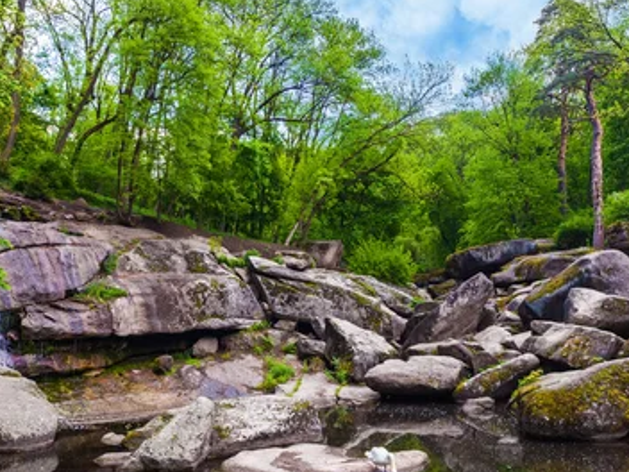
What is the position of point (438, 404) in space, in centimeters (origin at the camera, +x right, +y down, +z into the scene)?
(257, 353, 1260)

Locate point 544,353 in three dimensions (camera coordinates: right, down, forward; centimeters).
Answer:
(438, 227, 1184)

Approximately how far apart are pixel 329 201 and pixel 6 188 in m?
15.1

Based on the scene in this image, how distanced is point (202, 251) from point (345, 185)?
15538 mm

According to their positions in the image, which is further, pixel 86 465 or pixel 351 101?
pixel 351 101

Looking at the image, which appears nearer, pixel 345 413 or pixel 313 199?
pixel 345 413

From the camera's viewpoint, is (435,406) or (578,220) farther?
(578,220)

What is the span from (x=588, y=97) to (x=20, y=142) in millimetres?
23705

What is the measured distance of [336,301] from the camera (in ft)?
58.6

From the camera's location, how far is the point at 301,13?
29444 mm

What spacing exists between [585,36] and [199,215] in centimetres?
1921

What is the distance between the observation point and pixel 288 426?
30.2 feet

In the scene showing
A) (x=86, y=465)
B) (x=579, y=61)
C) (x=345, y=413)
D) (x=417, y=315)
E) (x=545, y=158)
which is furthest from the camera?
(x=545, y=158)

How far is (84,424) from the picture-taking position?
10303 mm

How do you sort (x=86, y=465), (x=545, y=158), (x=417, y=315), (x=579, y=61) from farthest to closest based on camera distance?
1. (x=545, y=158)
2. (x=579, y=61)
3. (x=417, y=315)
4. (x=86, y=465)

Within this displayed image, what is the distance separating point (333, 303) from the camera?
700 inches

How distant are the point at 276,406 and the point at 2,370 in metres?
4.78

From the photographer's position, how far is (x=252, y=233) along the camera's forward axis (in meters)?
29.2

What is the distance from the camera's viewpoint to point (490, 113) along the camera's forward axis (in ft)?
117

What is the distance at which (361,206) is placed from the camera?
33473 millimetres

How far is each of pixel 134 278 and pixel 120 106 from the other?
6.23m

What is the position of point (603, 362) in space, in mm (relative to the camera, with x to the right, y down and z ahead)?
(4830, 2139, 10458)

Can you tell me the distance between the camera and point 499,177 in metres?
31.8
